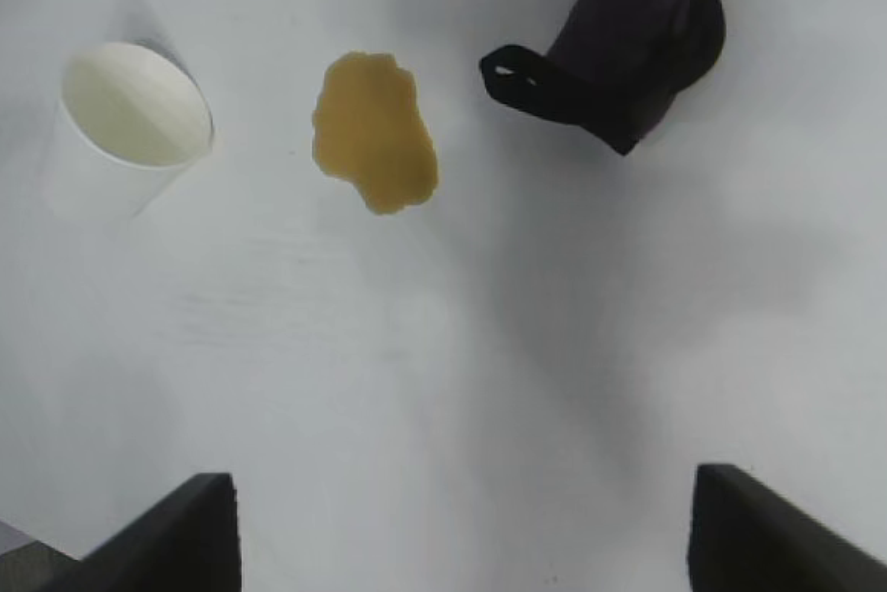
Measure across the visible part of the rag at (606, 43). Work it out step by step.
Physical size ≈ 4.4 cm
Edges: (575, 5), (664, 114)
Apparent size = √((664 - 575)² + (114 - 5)²) = 141 px
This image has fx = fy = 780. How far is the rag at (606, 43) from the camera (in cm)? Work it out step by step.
Depth = focal length × physical size / apparent size = 780 × 4.4 / 141 = 24.3 cm
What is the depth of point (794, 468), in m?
0.270
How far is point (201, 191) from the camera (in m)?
0.408
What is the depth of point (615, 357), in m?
0.299
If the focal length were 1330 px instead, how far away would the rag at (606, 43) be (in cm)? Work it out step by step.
Depth = focal length × physical size / apparent size = 1330 × 4.4 / 141 = 41.5 cm
